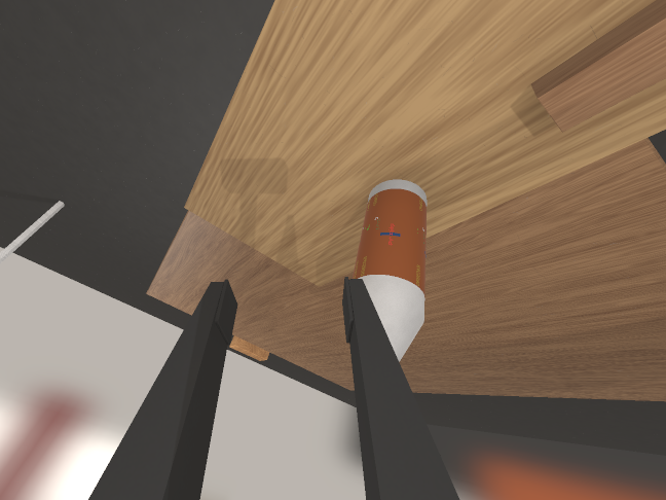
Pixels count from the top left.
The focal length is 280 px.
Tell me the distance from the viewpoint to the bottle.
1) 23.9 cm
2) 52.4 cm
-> 1)
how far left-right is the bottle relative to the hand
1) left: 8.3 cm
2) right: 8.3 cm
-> 2)
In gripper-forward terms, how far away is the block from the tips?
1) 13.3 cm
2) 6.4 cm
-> 1)
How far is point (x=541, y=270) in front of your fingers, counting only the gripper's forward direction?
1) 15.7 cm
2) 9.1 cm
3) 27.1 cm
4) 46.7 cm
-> 1)
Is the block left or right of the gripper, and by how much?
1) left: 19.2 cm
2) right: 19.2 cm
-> 2)
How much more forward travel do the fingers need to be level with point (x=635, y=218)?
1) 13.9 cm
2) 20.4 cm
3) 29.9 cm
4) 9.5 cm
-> 1)
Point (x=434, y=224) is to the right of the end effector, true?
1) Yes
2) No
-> 1)
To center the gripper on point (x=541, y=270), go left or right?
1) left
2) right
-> 2)
